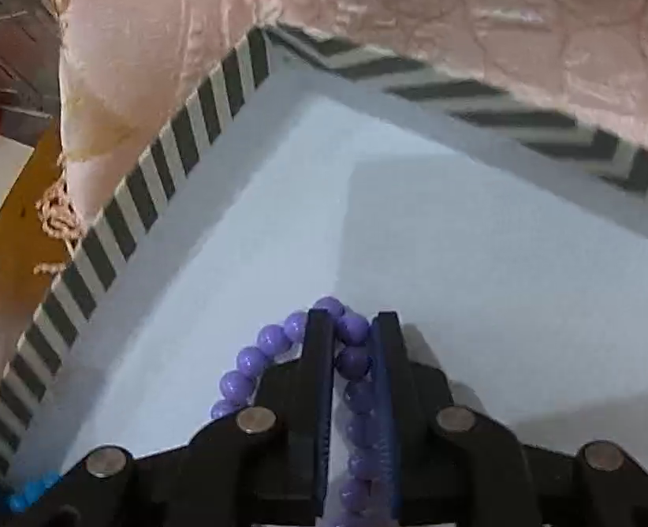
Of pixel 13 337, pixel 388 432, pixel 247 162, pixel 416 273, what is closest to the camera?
pixel 388 432

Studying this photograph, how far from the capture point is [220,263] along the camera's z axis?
0.159 meters

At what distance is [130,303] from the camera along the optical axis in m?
0.157

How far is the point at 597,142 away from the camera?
9.5cm

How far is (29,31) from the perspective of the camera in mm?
1065

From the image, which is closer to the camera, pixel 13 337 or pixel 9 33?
pixel 13 337

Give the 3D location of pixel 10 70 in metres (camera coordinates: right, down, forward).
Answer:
(-1.216, -0.688, 1.458)

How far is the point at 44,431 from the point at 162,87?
0.441 ft

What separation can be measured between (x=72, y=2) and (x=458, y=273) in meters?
0.156

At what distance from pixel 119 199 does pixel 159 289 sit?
0.037 m

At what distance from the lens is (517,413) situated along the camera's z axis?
112 mm

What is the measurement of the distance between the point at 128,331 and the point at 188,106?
0.262 ft

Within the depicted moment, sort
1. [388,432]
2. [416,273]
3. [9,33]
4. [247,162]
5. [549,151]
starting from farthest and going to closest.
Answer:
1. [9,33]
2. [247,162]
3. [416,273]
4. [549,151]
5. [388,432]

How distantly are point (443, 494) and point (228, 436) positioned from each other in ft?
0.121

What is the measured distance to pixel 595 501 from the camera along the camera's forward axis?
0.059m

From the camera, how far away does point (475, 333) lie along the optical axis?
12.3cm

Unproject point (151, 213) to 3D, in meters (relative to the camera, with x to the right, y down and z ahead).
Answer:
(-0.056, -0.015, 0.148)

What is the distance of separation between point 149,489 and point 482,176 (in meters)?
0.118

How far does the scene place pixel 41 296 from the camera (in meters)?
0.200

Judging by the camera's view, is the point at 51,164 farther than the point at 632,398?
Yes

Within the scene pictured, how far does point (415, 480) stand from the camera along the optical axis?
2.89 inches

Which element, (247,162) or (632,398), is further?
(247,162)

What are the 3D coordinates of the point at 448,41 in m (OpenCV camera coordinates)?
(0.040, -0.071, 0.141)
